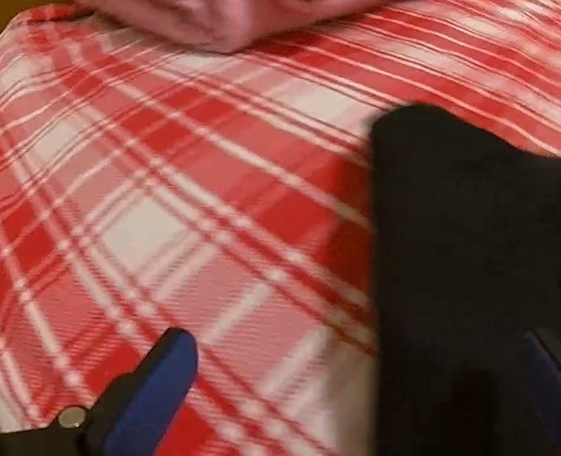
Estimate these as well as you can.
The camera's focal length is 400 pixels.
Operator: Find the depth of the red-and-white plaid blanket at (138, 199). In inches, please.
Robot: The depth is 9in.
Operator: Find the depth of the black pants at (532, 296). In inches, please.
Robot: The depth is 6in.
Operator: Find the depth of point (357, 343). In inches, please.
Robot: The depth is 6in.
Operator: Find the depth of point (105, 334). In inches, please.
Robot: The depth is 7in.
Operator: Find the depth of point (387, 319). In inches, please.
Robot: The depth is 5in.
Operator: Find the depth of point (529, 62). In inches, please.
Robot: The depth is 15in.
